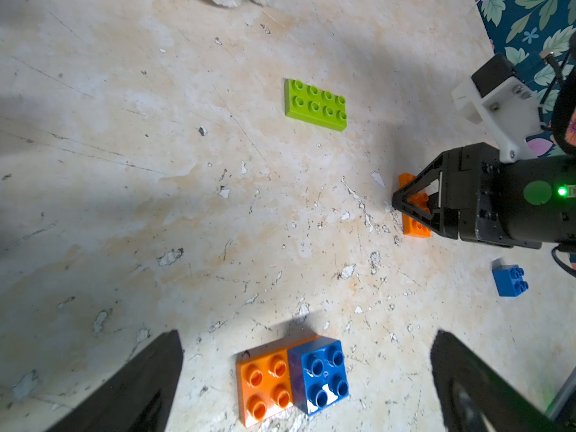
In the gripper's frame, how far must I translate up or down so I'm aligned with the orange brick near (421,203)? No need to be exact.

The gripper's vertical error to the orange brick near (421,203), expressed in its own frame, is 4 centimeters down.

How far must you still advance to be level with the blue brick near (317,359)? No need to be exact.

The fingertips would draw even with the blue brick near (317,359) after a forward move of 4 centimeters.

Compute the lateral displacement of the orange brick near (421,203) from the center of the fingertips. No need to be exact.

The left/right gap between the gripper fingers and the orange brick near (421,203) measures 11 centimeters to the right.

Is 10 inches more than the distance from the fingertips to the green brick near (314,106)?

Yep.

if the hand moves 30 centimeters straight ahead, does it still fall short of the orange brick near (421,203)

Nope.

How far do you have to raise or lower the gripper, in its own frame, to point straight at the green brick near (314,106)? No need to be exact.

The TCP, moving up or down in gripper coordinates to center on the green brick near (314,106), needs to go 4 centimeters up.

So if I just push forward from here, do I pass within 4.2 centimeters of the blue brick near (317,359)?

Nope.

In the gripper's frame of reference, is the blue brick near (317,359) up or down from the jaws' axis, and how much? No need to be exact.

The TCP, moving up or down in the tool frame to center on the blue brick near (317,359), needs to go 7 centimeters down.

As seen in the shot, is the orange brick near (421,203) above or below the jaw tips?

The orange brick near (421,203) appears above the jaw tips in the shot.

